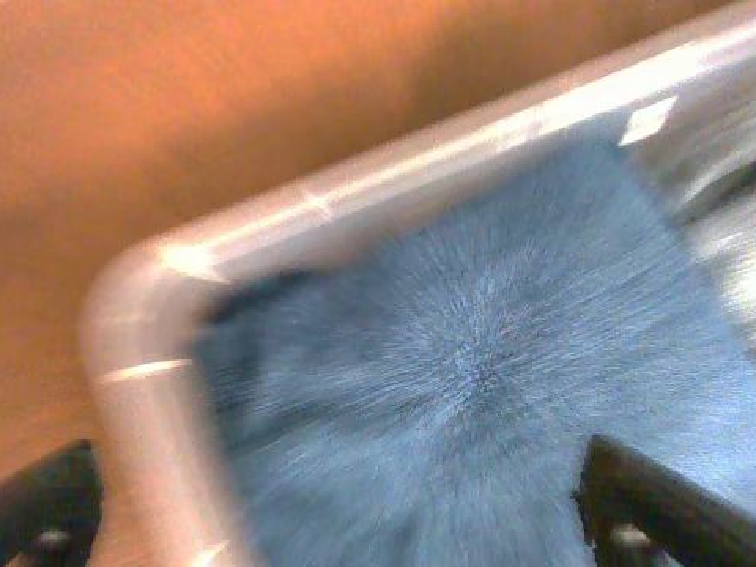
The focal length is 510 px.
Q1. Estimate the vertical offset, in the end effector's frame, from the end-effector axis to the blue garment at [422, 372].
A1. Go 2.1 cm down.

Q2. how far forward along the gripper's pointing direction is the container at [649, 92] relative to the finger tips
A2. Still 9.5 cm.

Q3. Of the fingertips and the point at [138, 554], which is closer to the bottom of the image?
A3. The point at [138, 554] is closer to the bottom edge than the fingertips.

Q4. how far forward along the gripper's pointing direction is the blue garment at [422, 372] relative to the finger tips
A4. Still 5.8 cm.

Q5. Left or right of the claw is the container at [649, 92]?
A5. Right, no doubt.

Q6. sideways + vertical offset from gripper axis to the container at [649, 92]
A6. The gripper should go 9.4 cm right and 5.7 cm up.

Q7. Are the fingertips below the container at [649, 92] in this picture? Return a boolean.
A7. True.

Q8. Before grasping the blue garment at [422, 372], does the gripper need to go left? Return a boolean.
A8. False

